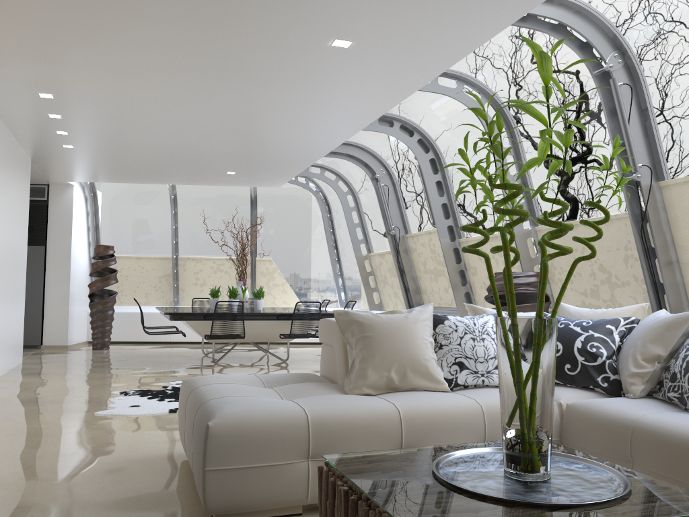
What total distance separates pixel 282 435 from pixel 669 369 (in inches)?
76.8

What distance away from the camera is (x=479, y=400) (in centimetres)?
308

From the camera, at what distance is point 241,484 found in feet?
8.41

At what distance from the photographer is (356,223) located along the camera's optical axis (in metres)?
10.9

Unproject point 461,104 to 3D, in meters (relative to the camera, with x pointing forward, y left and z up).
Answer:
(6.60, -1.29, 1.70)

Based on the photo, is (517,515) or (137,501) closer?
(517,515)

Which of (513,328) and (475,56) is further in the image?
(475,56)

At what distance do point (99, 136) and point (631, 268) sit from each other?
6109 millimetres

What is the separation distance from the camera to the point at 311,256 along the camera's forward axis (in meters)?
12.2

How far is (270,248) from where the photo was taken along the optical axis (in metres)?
12.1

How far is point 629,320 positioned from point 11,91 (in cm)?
566

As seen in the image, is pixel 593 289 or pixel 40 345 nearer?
pixel 593 289

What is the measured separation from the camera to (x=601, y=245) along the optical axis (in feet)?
17.8

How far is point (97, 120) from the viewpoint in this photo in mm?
6603

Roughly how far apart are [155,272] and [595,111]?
9.14 metres

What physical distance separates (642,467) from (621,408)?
32 cm

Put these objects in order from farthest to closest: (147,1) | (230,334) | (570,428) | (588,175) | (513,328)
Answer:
(230,334) → (588,175) → (147,1) → (570,428) → (513,328)

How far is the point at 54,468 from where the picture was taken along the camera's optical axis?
134 inches

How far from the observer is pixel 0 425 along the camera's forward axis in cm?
448

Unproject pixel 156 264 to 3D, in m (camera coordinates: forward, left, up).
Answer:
(11.90, 3.75, -0.11)

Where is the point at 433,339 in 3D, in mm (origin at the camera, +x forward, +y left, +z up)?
(3534, -528, -480)

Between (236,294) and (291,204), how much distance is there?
351cm

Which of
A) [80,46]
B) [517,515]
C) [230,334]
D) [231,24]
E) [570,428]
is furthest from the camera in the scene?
[230,334]
